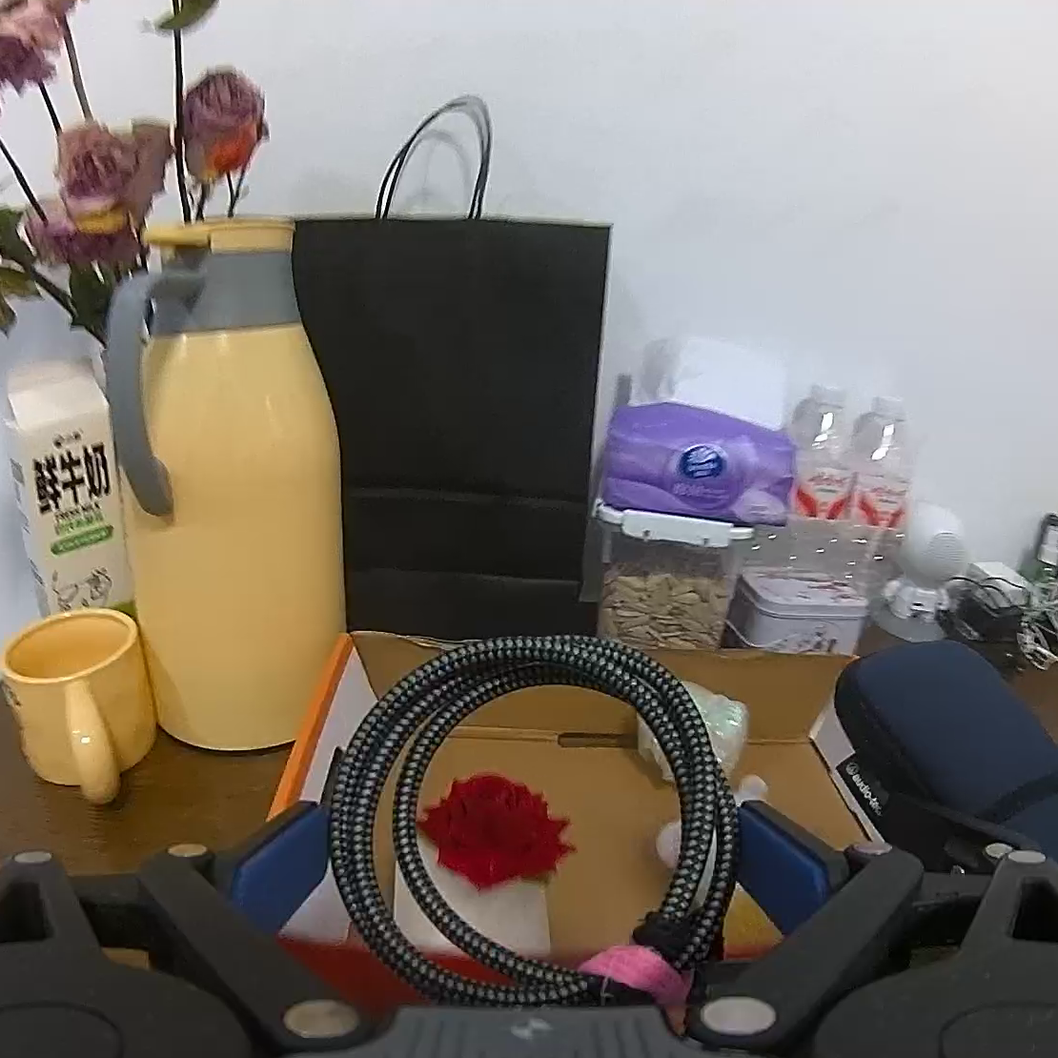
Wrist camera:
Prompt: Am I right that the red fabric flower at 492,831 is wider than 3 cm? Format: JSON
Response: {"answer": true}

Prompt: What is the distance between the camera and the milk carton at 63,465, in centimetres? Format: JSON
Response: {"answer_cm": 41.1}

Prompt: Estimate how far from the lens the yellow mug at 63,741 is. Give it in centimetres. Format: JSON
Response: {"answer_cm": 34.7}

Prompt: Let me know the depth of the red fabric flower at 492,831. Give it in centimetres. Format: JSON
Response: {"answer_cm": 27.8}

